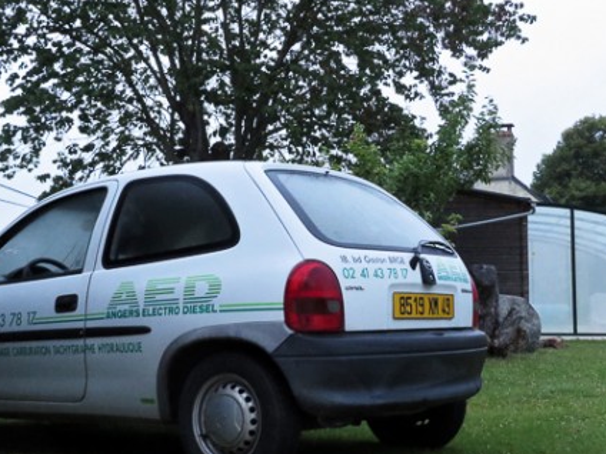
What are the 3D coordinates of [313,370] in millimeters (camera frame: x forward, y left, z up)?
(4626, -50, -671)

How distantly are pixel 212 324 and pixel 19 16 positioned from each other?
617 inches

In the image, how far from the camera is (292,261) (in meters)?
4.72

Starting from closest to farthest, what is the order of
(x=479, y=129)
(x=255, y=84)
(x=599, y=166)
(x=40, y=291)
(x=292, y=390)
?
1. (x=292, y=390)
2. (x=40, y=291)
3. (x=479, y=129)
4. (x=255, y=84)
5. (x=599, y=166)

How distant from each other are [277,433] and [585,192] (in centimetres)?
6248

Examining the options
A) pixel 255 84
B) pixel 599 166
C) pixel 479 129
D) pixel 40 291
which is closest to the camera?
pixel 40 291

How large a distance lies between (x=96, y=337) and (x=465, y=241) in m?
17.9

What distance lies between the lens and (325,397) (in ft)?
15.2

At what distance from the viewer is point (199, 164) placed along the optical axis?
5.44 meters

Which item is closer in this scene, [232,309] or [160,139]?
[232,309]

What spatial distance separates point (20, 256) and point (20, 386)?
0.84 metres

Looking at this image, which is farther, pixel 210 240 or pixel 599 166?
pixel 599 166

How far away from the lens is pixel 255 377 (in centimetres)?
476

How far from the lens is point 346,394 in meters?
4.69

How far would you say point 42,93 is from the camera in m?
19.0

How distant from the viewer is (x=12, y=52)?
64.0 ft

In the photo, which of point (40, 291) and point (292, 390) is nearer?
point (292, 390)

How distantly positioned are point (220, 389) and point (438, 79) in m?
17.0

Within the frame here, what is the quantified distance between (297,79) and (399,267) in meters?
14.7

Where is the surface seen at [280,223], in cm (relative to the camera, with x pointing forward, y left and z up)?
(489, 11, 2)

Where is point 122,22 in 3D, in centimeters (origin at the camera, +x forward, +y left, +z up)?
(1877, 346, 392)

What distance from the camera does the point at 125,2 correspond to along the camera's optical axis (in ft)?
62.1

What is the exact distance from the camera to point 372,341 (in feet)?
15.7
